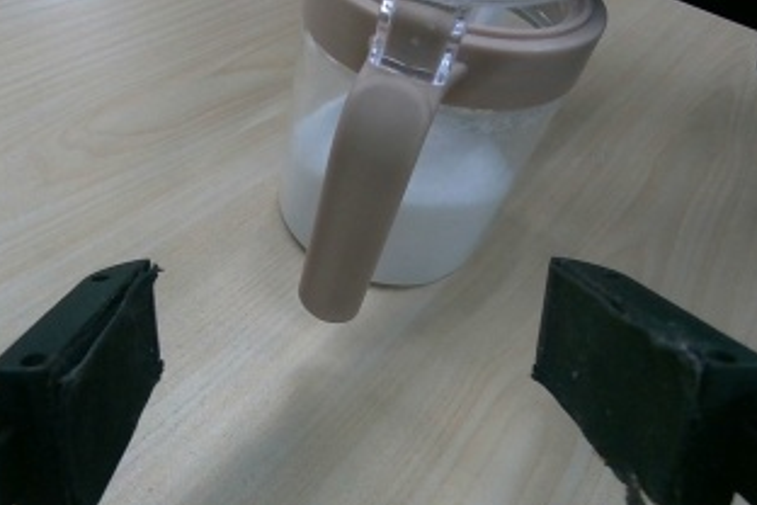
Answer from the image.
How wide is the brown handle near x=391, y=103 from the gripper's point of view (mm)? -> 16 millimetres, roughly.
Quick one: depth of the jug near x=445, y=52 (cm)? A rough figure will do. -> Approximately 10 centimetres.
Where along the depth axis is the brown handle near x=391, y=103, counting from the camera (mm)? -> About 102 millimetres from the camera.
